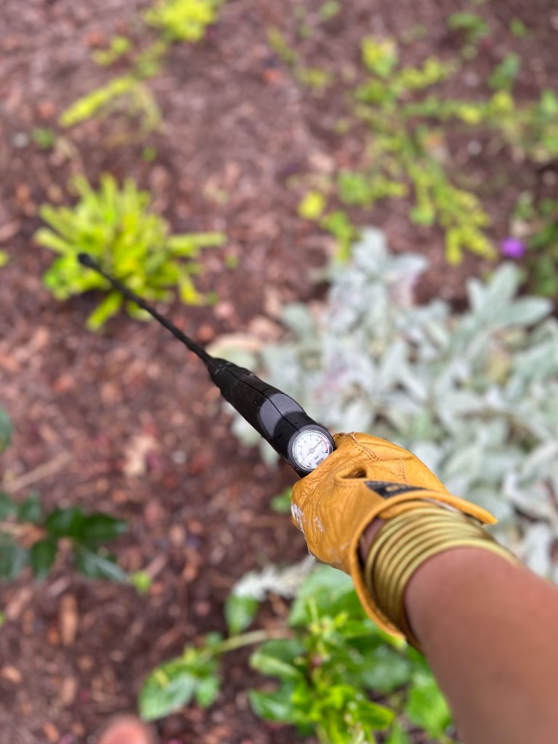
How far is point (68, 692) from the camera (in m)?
1.898
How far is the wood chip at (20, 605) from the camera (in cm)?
199.8
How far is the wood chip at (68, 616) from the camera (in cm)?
198.5
